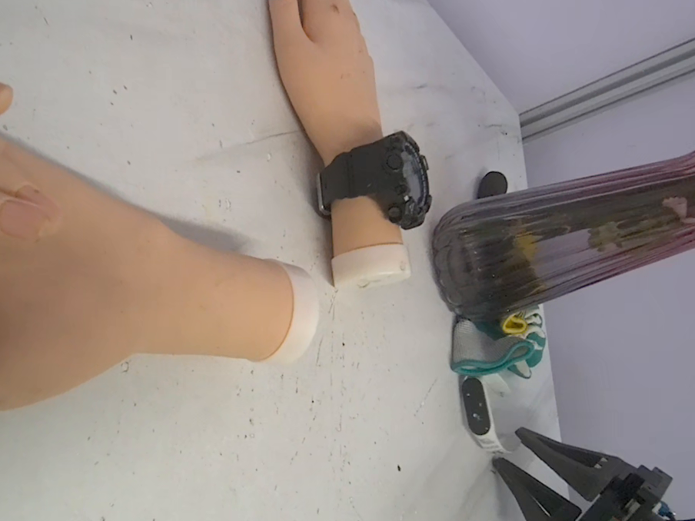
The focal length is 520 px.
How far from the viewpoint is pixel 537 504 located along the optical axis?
478 mm

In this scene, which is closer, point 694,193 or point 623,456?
point 694,193

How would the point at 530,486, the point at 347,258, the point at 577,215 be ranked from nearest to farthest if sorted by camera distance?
the point at 347,258 → the point at 577,215 → the point at 530,486

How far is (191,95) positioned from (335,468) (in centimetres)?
22.1

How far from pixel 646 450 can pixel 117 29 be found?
29.05 inches

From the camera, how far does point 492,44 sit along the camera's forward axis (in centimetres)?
74.1

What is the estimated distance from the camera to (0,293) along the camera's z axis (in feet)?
0.464

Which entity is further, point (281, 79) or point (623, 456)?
point (623, 456)

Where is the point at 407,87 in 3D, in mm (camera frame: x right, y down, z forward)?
(47, -149, 535)

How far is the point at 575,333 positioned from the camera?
78.3cm

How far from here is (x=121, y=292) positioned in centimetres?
17.2

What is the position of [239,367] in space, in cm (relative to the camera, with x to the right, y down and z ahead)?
(-5.8, 5.3, 26.5)

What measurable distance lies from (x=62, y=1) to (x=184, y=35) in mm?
76

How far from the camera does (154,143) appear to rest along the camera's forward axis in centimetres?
25.2

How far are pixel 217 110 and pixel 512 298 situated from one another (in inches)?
12.29

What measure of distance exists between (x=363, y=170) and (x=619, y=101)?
64.1cm

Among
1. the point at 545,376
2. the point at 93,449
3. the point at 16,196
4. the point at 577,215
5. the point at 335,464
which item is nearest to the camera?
the point at 16,196

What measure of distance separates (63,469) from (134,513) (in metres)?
0.038

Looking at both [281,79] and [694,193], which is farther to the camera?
[694,193]

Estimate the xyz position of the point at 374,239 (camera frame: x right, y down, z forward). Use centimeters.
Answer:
(1.3, -1.1, 33.8)

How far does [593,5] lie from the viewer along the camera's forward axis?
28.19 inches

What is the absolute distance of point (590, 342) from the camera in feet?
2.538

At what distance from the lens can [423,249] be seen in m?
0.492
